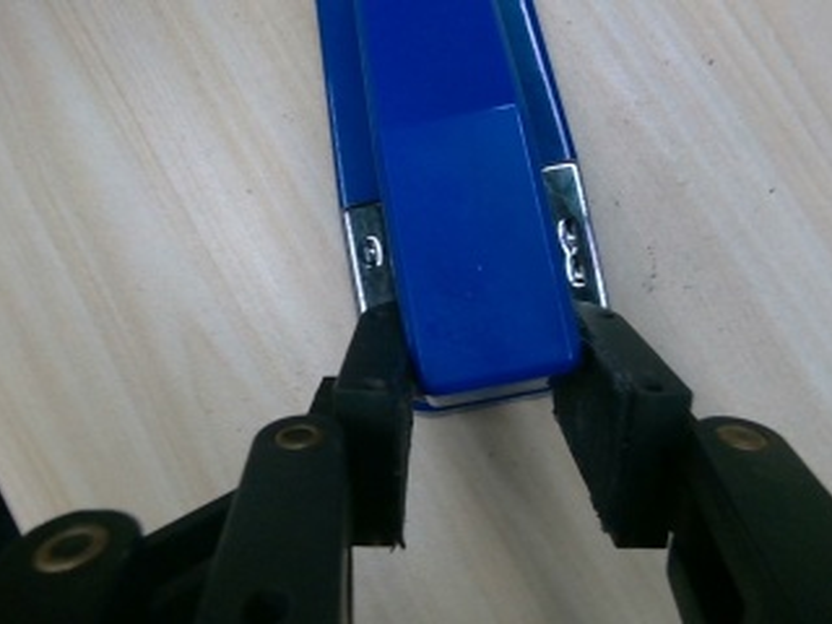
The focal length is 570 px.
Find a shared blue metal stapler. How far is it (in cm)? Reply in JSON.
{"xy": [469, 235], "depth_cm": 8.4}
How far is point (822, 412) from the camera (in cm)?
13.1
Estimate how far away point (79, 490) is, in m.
0.146
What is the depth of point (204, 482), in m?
0.143
